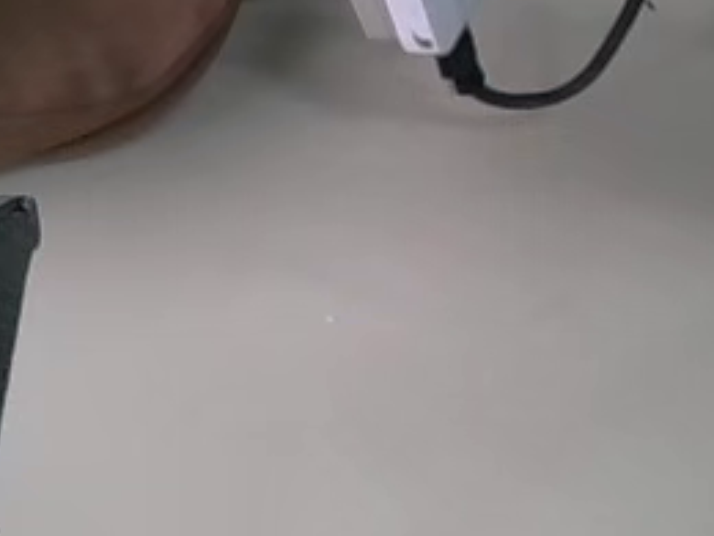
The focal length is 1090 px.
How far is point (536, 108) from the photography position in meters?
0.39

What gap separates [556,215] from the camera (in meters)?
0.38

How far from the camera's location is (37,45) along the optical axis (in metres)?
0.35

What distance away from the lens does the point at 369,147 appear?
0.39 m

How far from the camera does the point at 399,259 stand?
368 millimetres

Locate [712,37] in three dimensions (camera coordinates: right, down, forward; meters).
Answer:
(0.142, -0.093, 0.433)

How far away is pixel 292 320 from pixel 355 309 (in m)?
0.02

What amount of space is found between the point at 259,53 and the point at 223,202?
0.237 ft

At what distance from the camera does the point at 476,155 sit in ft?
1.29

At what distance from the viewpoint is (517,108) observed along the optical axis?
0.39 m

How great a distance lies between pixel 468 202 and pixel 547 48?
8.4 centimetres

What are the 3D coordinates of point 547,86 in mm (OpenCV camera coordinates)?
(73, -69, 413)

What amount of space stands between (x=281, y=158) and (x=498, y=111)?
84 millimetres

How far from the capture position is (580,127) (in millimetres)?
404

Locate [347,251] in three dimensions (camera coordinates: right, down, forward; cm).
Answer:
(-0.4, -0.6, 36.8)

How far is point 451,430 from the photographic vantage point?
335 millimetres
